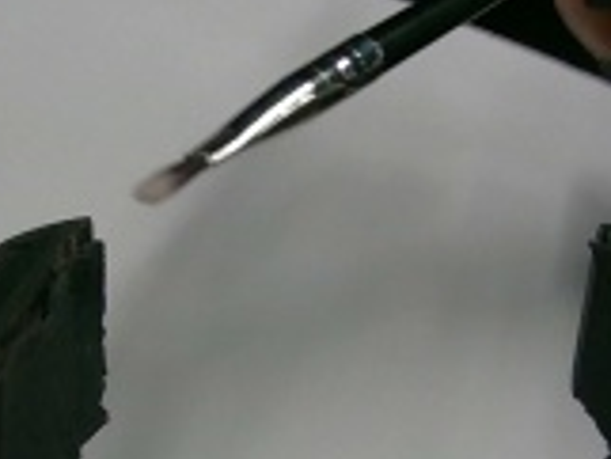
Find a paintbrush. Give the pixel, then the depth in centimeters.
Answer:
(354, 66), 10.2 centimeters

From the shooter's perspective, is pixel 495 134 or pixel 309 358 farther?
pixel 495 134

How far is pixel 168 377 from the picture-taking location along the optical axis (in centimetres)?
29.9

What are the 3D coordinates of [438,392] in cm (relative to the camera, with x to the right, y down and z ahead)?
(5.2, 6.5, 32.8)

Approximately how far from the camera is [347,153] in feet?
1.363

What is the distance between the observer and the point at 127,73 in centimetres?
41.2

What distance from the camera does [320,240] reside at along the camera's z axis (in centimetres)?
36.9

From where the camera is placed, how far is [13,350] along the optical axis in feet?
0.241

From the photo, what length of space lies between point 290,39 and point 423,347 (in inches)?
8.28

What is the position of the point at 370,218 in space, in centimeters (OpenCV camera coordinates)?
(2.9, -0.5, 38.6)

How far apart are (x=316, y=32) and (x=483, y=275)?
0.610ft

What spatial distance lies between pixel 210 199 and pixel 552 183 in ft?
0.616

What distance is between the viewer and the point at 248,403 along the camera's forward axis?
0.300m

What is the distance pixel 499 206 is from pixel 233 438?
19.6 cm

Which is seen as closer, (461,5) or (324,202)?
(461,5)

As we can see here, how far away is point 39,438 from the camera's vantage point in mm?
80

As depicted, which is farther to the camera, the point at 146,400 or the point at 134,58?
the point at 134,58

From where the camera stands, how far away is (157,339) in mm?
310
